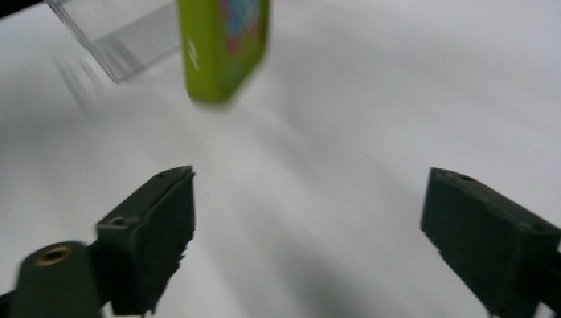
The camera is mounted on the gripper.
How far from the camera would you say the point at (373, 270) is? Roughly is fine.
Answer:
Approximately 0.14 metres
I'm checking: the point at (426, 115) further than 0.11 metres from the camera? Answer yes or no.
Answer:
Yes
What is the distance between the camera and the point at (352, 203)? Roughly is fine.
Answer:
Approximately 0.16 metres
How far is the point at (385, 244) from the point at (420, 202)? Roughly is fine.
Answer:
Approximately 0.03 metres
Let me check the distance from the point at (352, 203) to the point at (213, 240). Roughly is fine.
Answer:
Approximately 0.08 metres
